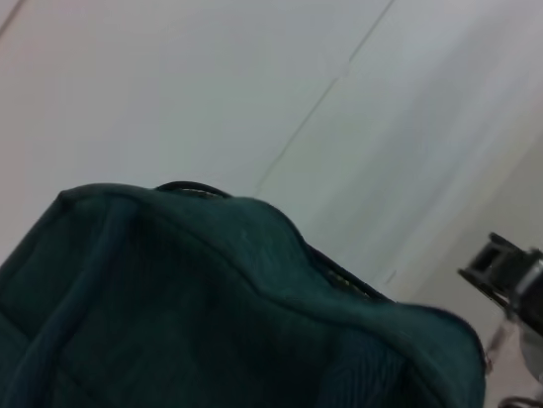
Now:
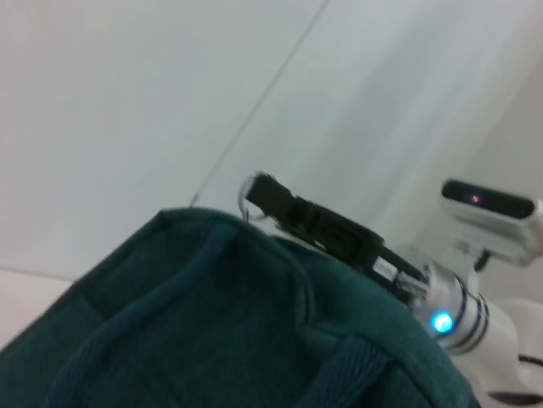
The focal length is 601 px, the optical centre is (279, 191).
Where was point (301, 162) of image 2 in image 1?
[353, 162]
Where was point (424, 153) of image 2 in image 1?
[479, 150]
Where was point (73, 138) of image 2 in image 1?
[123, 140]
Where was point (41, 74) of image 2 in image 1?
[92, 74]
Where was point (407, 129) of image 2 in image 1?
[463, 126]
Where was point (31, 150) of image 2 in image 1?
[79, 153]
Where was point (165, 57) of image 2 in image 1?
[222, 54]
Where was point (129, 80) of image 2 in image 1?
[183, 79]
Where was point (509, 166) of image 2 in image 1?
out of view
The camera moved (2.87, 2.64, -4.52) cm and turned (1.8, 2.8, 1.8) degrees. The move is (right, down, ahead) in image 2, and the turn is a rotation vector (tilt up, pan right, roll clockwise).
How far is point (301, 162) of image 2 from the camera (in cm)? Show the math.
Match in image 1: (353, 162)
Lens distortion: small
With the camera's turn undone = (353, 162) rotated by (-1.8, -2.8, -1.8) degrees = (323, 179)
Disparity in x = 323 - 301 = 22 px
Pixels from centre = 323 - 279 = 44 px
Depth = (focal length · move right - pixels from centre · move ahead) / disparity = (601 · 2.87 - 44 · (-4.52)) / 22 = (1724.87 - (-198.88)) / 22 = 1923.75 / 22 = 87.4 cm
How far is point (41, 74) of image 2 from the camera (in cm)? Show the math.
Match in image 1: (92, 74)
Lens distortion: small
With the camera's turn undone = (92, 74) rotated by (-1.8, -2.8, -1.8) degrees = (57, 98)
Disparity in y = 98 - 74 = 24 px
Pixels from centre = 98 - 191 = -93 px
Depth = (focal length · move down - pixels from centre · move ahead) / disparity = (601 · 2.64 - (-93) · (-4.52)) / 24 = (1586.64 - 420.36) / 24 = 1166.28 / 24 = 48.6 cm
